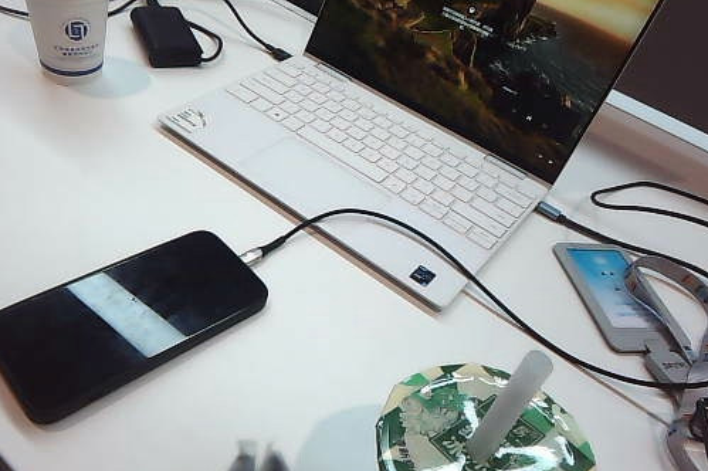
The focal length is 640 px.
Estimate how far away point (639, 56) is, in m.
0.708
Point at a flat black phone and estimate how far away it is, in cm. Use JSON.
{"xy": [125, 321], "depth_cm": 39.5}
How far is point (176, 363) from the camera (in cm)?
39.0
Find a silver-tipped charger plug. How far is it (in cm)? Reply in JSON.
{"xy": [253, 251], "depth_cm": 46.5}
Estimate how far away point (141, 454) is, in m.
0.345
